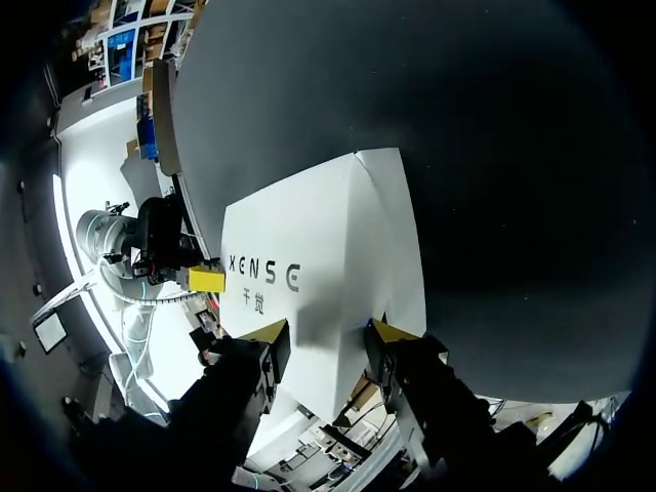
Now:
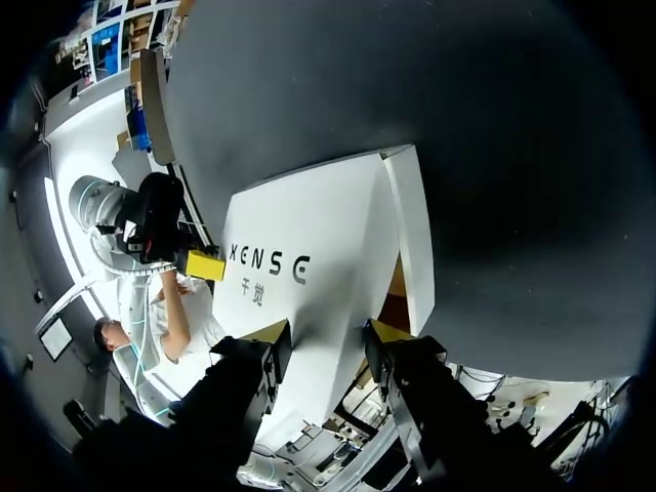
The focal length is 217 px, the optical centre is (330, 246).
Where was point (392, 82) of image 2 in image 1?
[375, 84]
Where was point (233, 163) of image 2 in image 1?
[229, 174]
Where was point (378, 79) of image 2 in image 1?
[362, 82]
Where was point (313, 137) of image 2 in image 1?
[301, 145]
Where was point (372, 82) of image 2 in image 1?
[357, 85]
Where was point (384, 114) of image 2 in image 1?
[369, 116]
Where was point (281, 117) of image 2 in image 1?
[273, 126]
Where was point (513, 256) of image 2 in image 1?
[511, 264]
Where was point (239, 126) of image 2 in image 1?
[235, 137]
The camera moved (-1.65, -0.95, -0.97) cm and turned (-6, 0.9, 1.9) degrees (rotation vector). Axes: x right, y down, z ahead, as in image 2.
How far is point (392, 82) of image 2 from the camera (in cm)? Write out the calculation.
Same point in image 1: (375, 84)
Lens distortion: too large to triangulate
Depth by eye ≈ 10.8 cm
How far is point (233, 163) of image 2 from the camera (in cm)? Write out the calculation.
Same point in image 1: (229, 174)
Lens distortion: too large to triangulate
Depth by eye ≈ 30.2 cm
